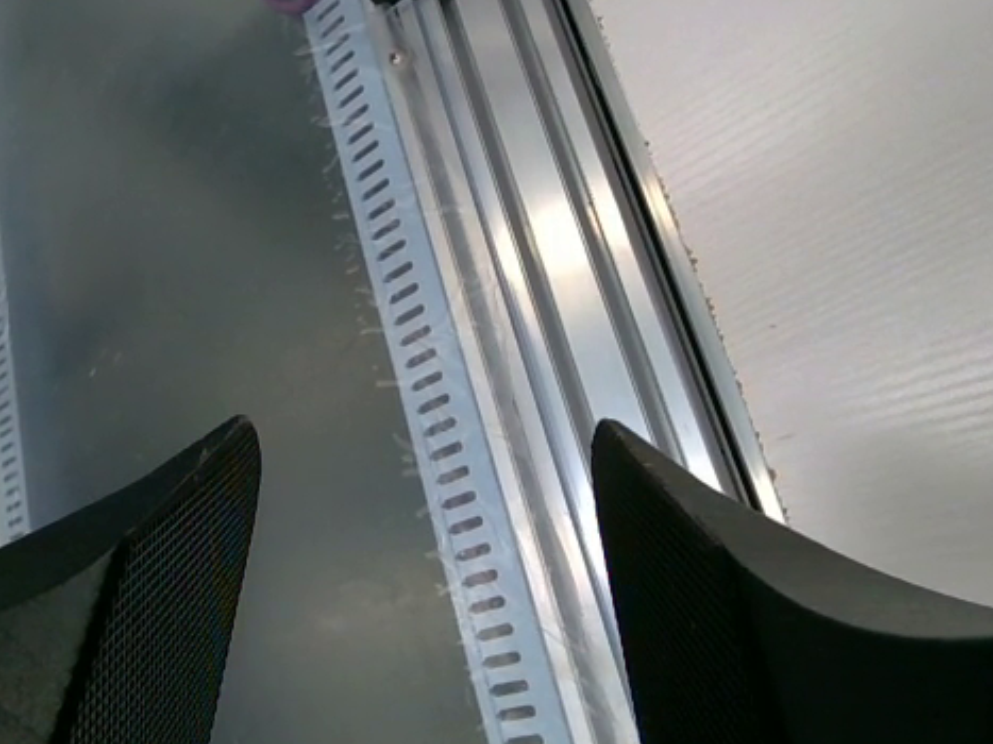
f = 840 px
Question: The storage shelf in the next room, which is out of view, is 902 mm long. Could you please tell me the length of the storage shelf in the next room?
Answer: The storage shelf in the next room is 902 mm long.

Question: What's the along-axis gap between the gripper tips and the rail at [477, 139]? Answer in millimetres. Digits only.
Answer: 222

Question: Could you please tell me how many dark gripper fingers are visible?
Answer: There are two dark gripper fingers visible.

Question: what's the side-to-side gap from the fingers to the rail at [477, 139]
Answer in millimetres. Digits only. Use signs: + is right.
Answer: 20

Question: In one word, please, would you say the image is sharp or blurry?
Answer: Blurry

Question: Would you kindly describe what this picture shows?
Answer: A gripper's two dark, textured fingers are in front of a silver grooved metal profile running diagonally beside a pale strip with a row of slots, with a grey surface on the left and a whitish one on the right.

